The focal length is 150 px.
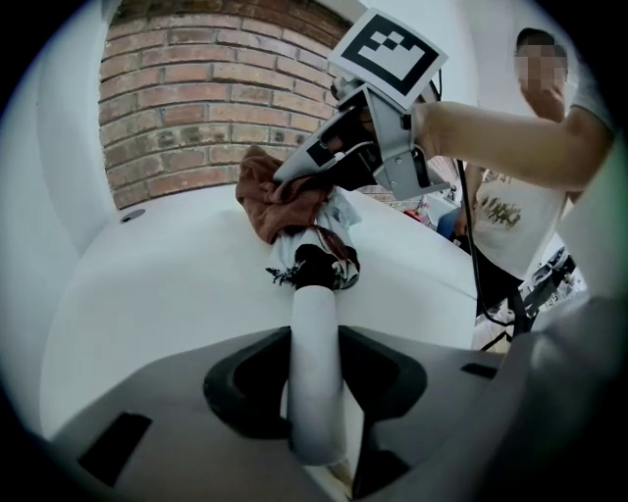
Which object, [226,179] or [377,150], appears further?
[226,179]

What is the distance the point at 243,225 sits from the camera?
23.9 cm

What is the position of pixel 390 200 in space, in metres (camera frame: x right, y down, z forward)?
(0.639, -0.418, 1.126)

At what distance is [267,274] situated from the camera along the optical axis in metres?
0.165

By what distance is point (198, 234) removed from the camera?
0.199 metres

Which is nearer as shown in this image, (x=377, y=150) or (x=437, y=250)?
(x=377, y=150)

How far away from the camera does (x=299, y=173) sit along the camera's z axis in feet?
0.451

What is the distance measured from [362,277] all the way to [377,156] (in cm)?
14.3

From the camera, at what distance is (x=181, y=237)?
0.186 metres

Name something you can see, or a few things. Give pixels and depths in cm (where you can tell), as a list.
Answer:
- white table (147,285)
- reddish-brown cloth (277,199): 14.6 cm

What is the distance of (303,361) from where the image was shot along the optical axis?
0.082 m

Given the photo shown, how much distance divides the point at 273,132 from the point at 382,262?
483 millimetres

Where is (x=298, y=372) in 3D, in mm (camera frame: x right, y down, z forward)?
(-9, 77, 78)

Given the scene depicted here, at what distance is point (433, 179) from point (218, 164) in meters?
0.491

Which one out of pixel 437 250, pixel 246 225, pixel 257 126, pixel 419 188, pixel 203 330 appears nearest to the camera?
pixel 203 330

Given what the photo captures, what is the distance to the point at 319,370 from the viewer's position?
0.078m

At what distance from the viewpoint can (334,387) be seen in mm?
72

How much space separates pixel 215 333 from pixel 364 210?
40.7 centimetres
